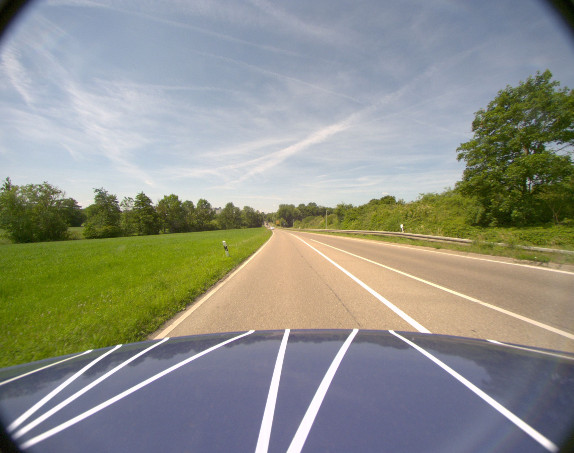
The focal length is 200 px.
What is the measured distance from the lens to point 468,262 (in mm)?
7557

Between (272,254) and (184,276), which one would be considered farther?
(272,254)

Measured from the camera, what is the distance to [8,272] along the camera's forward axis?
826 cm

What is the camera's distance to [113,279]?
695 centimetres

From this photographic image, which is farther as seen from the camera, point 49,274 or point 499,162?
point 499,162

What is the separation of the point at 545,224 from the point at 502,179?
4129 mm

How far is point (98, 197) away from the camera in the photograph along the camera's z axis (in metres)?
62.5

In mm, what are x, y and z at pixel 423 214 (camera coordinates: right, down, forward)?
(12411, -1320, 18459)

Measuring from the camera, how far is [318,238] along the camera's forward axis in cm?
2328

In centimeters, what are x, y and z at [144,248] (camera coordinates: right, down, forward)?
(-1176, 163, 1645)

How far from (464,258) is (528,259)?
1.84 metres

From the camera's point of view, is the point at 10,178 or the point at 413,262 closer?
the point at 413,262

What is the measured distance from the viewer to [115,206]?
6097cm

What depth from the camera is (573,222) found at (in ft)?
36.1

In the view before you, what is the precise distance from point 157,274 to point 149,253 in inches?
283

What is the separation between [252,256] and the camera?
11.5 m

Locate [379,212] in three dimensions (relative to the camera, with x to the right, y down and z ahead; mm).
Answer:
(11464, -1996, 25387)

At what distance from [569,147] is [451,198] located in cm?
1045

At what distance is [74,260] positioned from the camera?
11183 millimetres

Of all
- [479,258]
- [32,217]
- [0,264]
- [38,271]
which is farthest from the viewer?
[32,217]

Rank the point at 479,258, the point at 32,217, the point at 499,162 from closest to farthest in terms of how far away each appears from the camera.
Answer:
the point at 479,258 < the point at 499,162 < the point at 32,217

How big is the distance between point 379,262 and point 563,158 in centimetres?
1016

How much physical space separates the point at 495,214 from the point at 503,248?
708 cm
